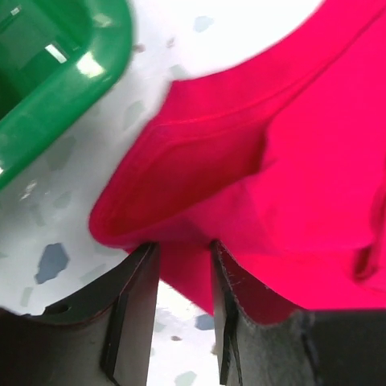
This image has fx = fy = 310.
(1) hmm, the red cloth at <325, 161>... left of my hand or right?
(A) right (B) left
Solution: A
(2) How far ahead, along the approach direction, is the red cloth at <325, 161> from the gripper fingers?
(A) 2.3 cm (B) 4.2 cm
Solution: B
